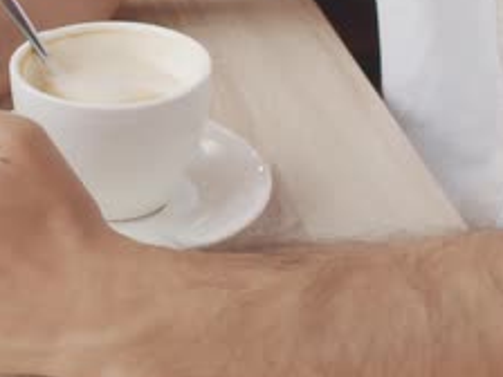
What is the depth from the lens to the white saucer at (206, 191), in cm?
84.6
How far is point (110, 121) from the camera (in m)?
0.793
